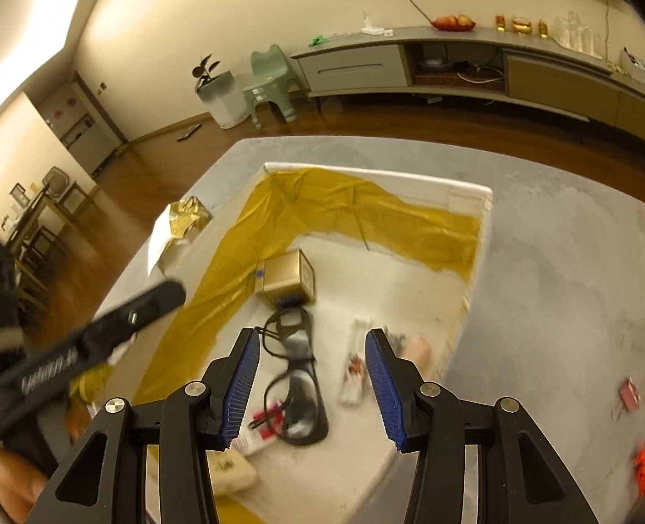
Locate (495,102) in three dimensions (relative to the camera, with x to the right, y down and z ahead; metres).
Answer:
(0.963, -0.868, 1.136)

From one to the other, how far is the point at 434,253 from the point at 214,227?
209 millimetres

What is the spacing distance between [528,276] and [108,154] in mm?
5833

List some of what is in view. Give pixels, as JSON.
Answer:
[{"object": "container", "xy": [471, 275]}]

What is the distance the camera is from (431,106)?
51.36 inches

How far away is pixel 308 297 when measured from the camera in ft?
0.942

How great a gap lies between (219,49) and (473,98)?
194.2 cm

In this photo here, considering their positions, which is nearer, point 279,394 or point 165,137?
point 279,394

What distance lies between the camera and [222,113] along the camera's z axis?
1.954 m

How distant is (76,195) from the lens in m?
2.818

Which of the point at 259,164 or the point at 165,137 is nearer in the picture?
the point at 259,164

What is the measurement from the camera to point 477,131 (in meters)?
1.071

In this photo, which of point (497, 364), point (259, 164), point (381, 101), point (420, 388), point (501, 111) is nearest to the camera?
point (420, 388)

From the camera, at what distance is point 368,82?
1.242 m

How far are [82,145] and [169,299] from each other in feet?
18.423

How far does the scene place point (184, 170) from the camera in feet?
6.299

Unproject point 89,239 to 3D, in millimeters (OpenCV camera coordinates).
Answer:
(-2344, -235, 2097)

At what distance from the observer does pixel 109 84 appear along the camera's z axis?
8.531 feet
